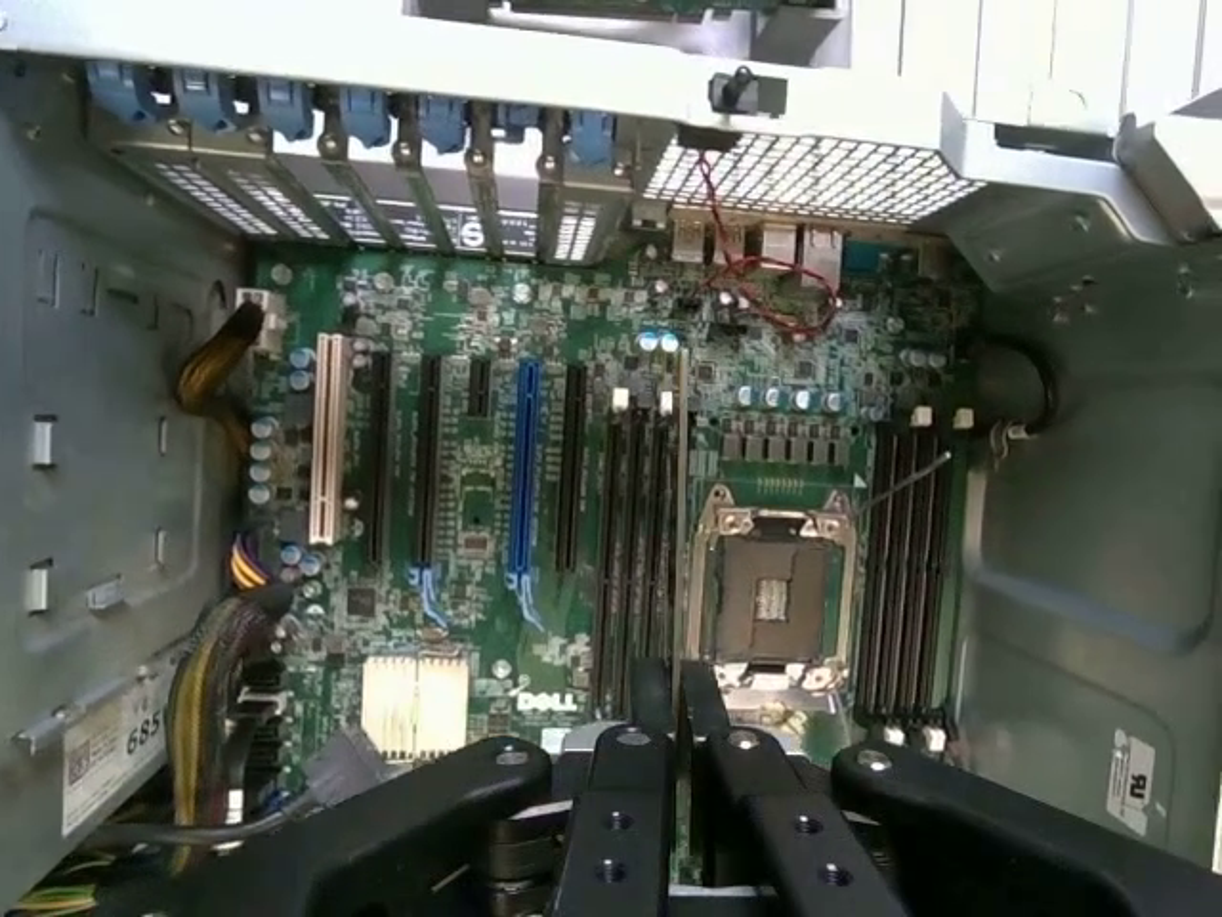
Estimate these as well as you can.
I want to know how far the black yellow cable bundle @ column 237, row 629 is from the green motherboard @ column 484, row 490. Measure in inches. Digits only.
4.6
